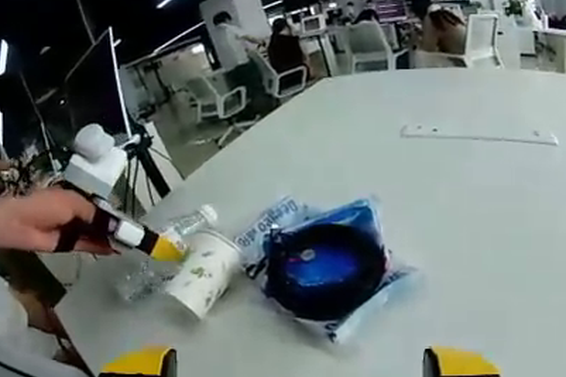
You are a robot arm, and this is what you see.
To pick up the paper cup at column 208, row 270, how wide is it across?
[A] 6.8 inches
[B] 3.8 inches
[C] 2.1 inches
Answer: [C] 2.1 inches
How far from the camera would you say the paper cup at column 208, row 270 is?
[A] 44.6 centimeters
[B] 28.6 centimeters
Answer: [B] 28.6 centimeters
